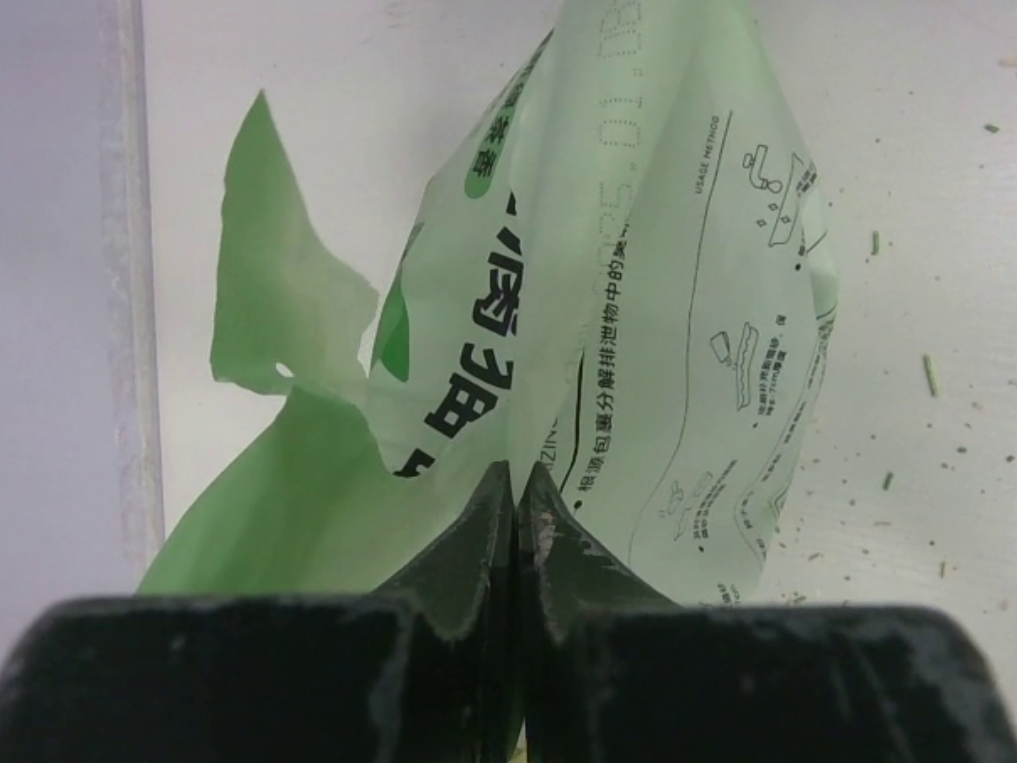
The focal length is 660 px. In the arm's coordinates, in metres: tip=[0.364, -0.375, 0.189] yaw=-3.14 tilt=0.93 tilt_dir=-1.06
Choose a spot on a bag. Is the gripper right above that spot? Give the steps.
Bag: pixel (608, 310)
Going straight down, the gripper lands at: (724, 399)
Offset right in the image ≈ 0.016 m (as if seen from straight overhead; perspective puts the point's pixel left of the landing spot)
Offset up in the image ≈ 0.037 m
Image right, in the arm's axes = (cos(yaw), sin(yaw)) = (cos(-3.14), sin(-3.14)) = (-1.000, -0.002)
Image up, in the arm's axes = (-sin(yaw), cos(yaw)) = (0.002, -1.000)
Move = offset right × image right + offset up × image up = 0.016 × (-1.000, -0.002) + 0.037 × (0.002, -1.000) = (-0.016, -0.037) m
Goal = tip + move = (0.364, -0.375) + (-0.016, -0.037) = (0.348, -0.412) m
Length of the move = √((-0.016)² + (-0.037)²) = 0.040 m
Lined up (within 0.02 m)? 0.040 ≥ 0.02, so no
